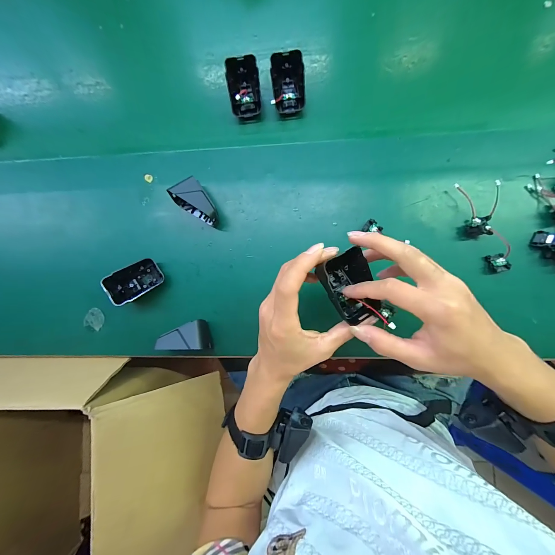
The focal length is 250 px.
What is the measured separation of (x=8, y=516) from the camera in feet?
1.730

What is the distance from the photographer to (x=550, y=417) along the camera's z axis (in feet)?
0.711

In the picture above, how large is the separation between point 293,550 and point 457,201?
1.382 feet

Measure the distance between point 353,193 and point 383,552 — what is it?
1.203 feet

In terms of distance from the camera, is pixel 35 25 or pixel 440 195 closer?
pixel 440 195

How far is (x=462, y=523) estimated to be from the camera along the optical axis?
0.699 ft

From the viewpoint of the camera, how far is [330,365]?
60.0 centimetres

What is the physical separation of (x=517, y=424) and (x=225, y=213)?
0.399 meters

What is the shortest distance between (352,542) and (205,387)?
264 mm

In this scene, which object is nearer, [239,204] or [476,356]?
[476,356]

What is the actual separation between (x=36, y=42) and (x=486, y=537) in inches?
64.54

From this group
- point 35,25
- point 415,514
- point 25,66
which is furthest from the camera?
point 25,66

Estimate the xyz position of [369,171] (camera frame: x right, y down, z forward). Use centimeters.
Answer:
(12.7, -14.7, 34.9)

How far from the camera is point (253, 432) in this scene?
0.287m

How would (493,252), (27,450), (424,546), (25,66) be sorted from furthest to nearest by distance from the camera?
(25,66), (27,450), (493,252), (424,546)

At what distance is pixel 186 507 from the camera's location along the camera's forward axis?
1.127ft

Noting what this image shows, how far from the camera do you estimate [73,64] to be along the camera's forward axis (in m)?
1.006

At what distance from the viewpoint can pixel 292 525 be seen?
25.1 cm

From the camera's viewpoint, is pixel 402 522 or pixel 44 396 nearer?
pixel 402 522

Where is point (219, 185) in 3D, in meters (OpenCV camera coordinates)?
(-0.084, -0.133, 0.364)

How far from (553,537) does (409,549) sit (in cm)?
11.0

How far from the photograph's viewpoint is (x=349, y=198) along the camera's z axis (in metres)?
0.346

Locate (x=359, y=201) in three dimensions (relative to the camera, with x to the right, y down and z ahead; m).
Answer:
(0.112, -0.103, 0.345)
